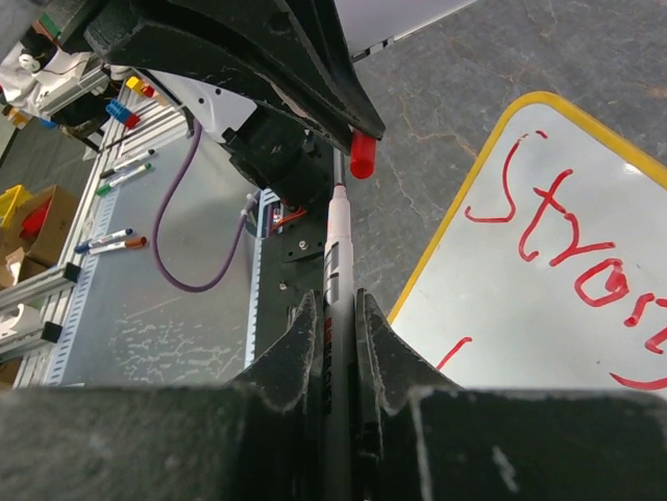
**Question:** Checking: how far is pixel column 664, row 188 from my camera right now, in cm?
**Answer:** 17.4 cm

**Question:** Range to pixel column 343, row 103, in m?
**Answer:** 0.188 m

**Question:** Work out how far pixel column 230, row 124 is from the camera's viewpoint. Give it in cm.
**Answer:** 44.7 cm

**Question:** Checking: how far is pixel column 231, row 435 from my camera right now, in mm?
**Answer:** 32 mm

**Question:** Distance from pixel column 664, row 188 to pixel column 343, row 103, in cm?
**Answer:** 13.4 cm

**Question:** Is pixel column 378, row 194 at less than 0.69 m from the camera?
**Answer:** yes

